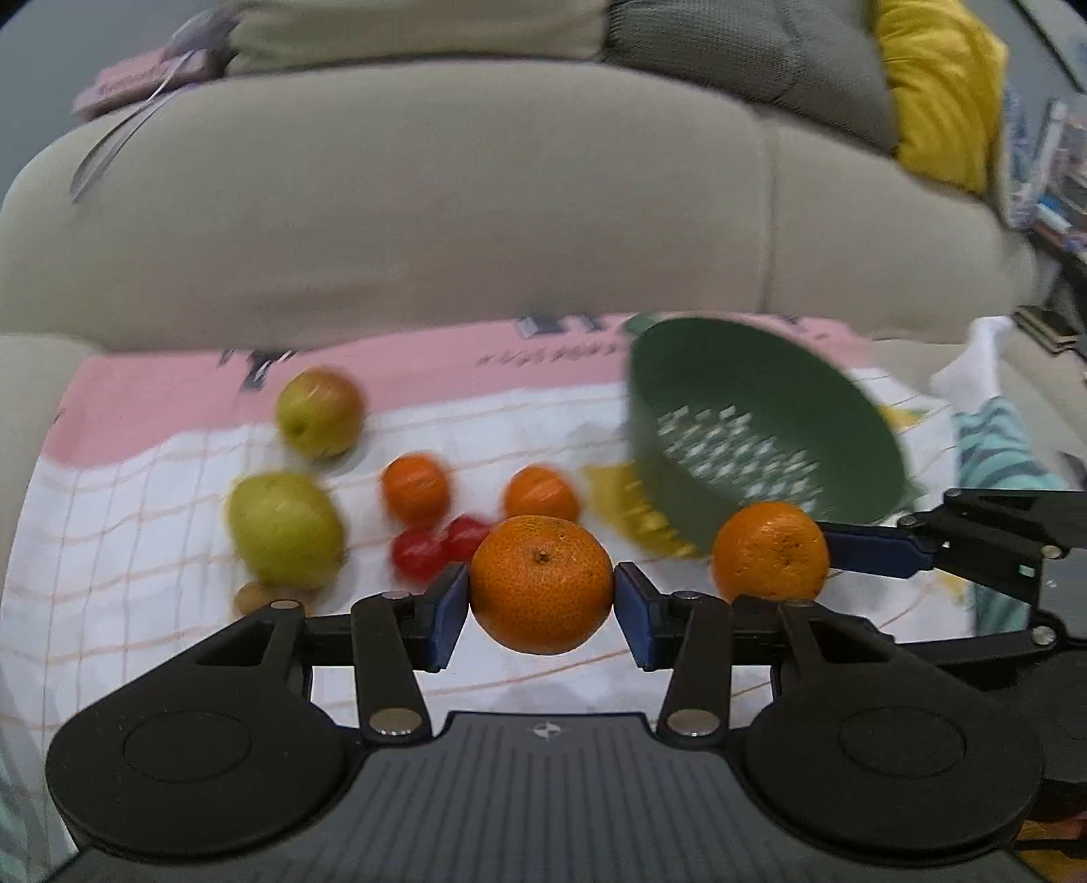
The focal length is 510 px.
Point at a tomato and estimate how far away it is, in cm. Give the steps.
Location: (466, 532)
Edges: (447, 559), (476, 518)
Apparent span = √((476 - 447)² + (559 - 518)²) = 50 px
Physical span ≈ 2.8 cm
Distance = focal length · physical span / apparent span = 510 · 2.8 / 50 = 28.6 cm
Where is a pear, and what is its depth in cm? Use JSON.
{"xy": [284, 526], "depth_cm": 22.4}
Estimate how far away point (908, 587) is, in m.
0.29
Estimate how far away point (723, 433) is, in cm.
38.6
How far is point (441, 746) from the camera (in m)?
0.06
